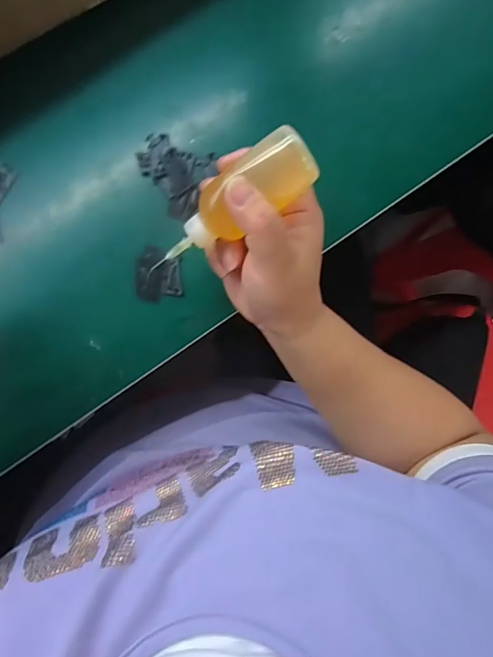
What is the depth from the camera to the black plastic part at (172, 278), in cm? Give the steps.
Edges: (175, 258), (175, 297)
Real span parallel to the image plane ≈ 3.1 cm
Span in the image = 297 - 258 = 39 px
Focal length ≈ 410 px
Distance from the camera = focal length × real span / span in the image = 410 × 3.1 / 39 = 32.6 cm
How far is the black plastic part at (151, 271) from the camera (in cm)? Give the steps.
Edges: (154, 246), (146, 301)
Real span parallel to the image plane ≈ 4.4 cm
Span in the image = √((154 - 146)² + (301 - 246)²) = 56 px
Distance from the camera = focal length × real span / span in the image = 410 × 4.4 / 56 = 32.2 cm
